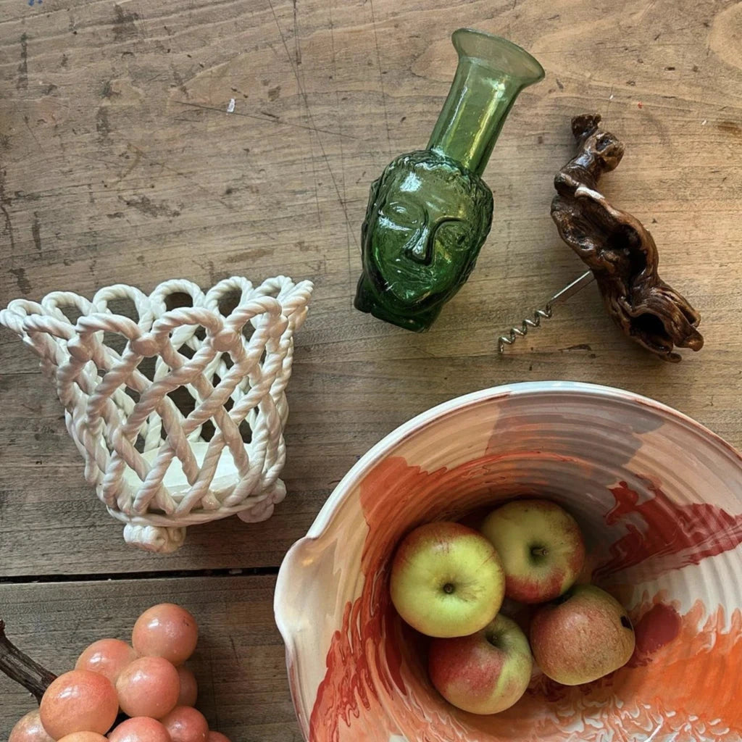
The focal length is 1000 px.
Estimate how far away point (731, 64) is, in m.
0.631
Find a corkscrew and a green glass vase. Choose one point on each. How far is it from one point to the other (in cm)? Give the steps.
Corkscrew: at (613, 253), depth ≈ 59.5 cm
Green glass vase: at (441, 190), depth ≈ 58.6 cm
Offset across the image ≈ 10.9 cm
Depth offset = 59.5 - 58.6 = 0.9 cm
Straight-line distance = sqrt(offset across the image^2 + depth offset^2) = sqrt(10.9^2 + 0.9^2) = 10.9 cm
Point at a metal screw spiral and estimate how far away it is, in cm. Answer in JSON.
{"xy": [543, 311], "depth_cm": 62.8}
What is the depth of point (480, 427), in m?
0.531
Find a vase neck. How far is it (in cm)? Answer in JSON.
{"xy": [481, 96], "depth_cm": 58.7}
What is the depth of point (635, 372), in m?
0.635
